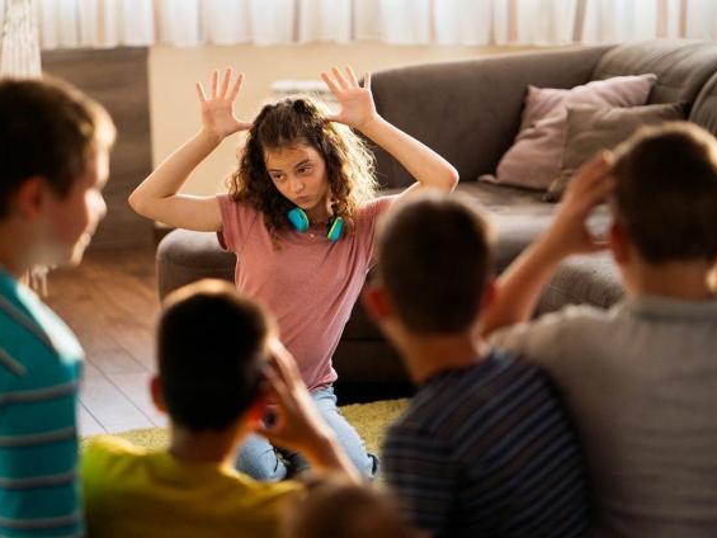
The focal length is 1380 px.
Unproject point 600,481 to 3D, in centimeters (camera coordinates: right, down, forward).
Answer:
(28, 25, 160)

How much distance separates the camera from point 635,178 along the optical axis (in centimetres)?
159

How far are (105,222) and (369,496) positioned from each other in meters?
4.43

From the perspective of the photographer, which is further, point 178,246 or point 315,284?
point 178,246

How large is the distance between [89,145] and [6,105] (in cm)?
10

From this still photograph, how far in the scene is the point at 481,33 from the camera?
17.8 ft

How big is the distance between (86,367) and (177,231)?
0.56 meters

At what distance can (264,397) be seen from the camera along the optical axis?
5.13 ft

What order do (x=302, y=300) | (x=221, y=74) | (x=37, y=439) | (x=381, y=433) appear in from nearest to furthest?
(x=37, y=439)
(x=302, y=300)
(x=381, y=433)
(x=221, y=74)

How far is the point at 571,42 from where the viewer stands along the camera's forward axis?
5396mm

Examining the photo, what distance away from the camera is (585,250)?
1.67 metres

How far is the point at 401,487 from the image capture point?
1451 millimetres

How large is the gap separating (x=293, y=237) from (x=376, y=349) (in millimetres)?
859

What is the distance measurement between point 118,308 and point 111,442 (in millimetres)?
3096

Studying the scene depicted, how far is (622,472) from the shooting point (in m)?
1.57

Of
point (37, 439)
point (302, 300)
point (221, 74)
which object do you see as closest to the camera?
point (37, 439)

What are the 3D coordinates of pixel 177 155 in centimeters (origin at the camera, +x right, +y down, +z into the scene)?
(-36, -23, 276)

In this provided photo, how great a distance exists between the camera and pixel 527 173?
4.24m

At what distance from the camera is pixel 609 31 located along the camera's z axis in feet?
17.5

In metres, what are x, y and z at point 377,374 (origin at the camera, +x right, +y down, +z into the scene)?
(0.05, 0.28, 3.65)

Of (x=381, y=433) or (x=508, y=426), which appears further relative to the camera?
(x=381, y=433)

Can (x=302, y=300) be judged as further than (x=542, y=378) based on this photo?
Yes

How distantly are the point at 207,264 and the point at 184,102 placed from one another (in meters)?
2.06
